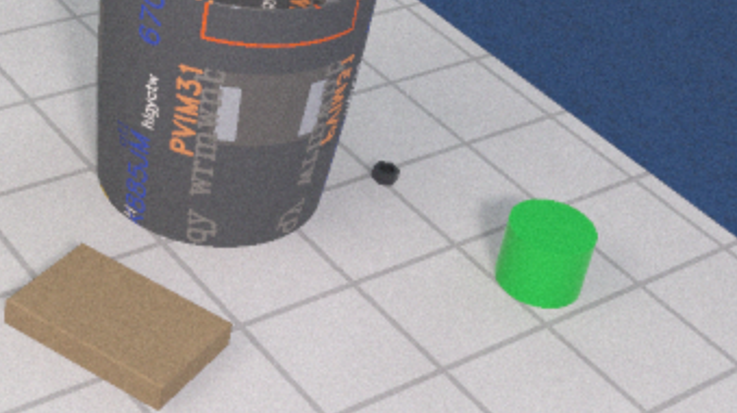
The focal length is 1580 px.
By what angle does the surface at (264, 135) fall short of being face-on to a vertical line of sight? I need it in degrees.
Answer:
86
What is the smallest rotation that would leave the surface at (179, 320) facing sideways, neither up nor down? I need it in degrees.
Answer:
90
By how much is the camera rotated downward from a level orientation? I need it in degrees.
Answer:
36
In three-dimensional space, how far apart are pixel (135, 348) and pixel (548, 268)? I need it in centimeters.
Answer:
15
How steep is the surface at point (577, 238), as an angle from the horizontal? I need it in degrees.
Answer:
0
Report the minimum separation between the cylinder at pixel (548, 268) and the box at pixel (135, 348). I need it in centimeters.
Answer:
11
